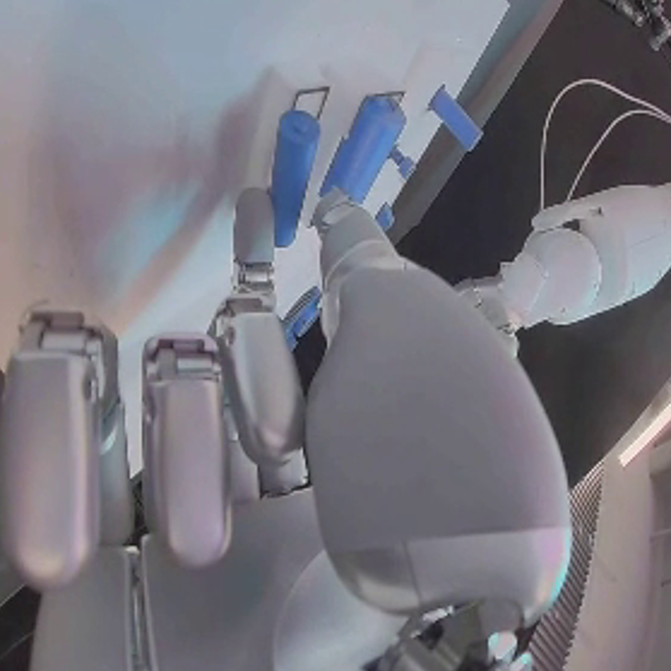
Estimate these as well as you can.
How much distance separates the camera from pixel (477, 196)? 28 in
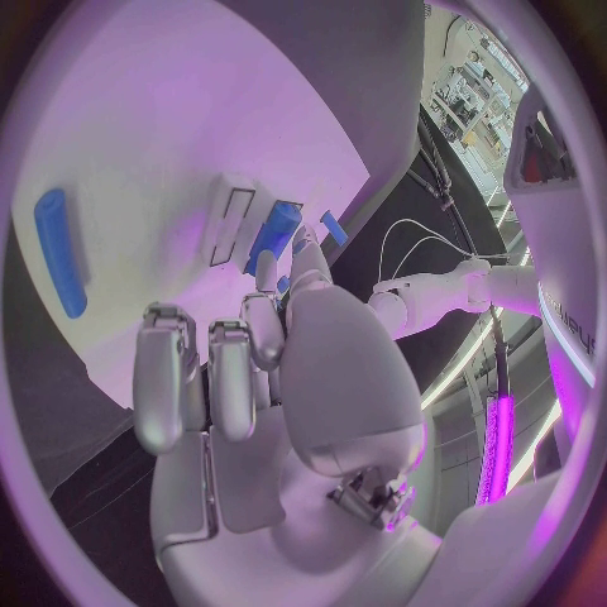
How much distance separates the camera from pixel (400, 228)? 25 in
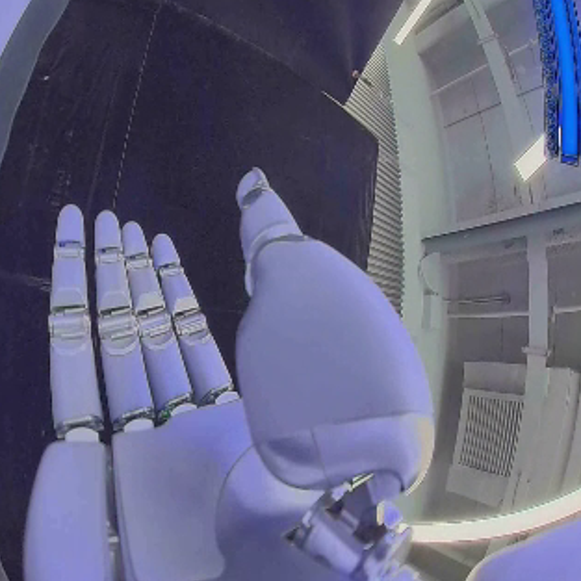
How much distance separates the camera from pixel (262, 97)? 33 in
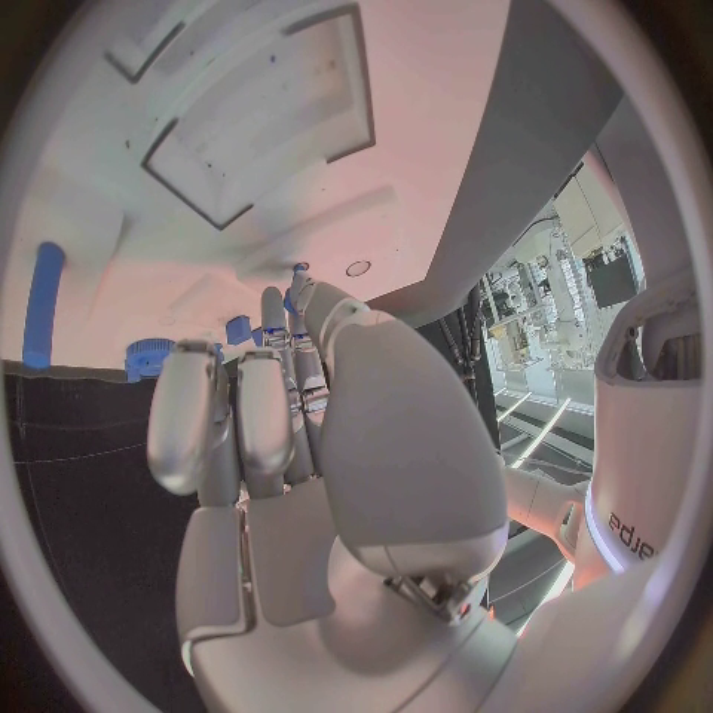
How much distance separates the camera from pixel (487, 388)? 47 in
